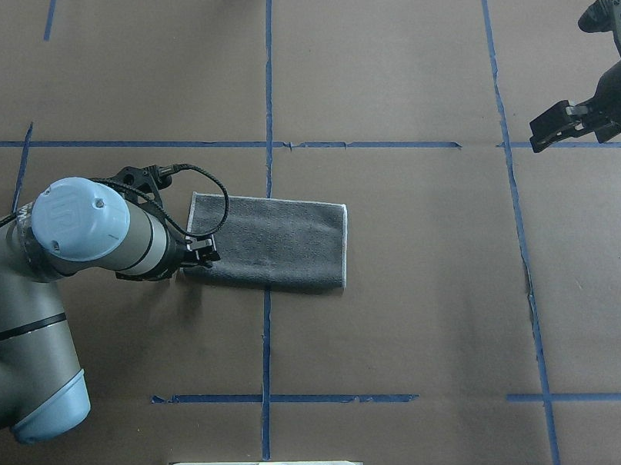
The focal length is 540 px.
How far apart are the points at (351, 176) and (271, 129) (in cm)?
15.6
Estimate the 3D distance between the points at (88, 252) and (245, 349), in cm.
35.2
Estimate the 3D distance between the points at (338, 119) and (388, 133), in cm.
8.7
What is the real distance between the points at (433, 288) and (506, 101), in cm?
36.5
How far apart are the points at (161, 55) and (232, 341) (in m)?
0.519
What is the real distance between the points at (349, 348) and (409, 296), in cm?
12.2
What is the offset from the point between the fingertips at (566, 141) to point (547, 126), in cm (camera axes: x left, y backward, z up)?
6.4, 7.9, 0.7
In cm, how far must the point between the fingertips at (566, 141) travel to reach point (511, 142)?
20.4
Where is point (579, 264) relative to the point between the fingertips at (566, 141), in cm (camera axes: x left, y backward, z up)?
-8.9, -13.1, -17.4
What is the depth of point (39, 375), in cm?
51.1
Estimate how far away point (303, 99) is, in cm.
93.2
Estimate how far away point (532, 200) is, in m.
0.862
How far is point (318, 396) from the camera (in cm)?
75.8
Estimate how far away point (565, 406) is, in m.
0.759
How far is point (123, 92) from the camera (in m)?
0.932
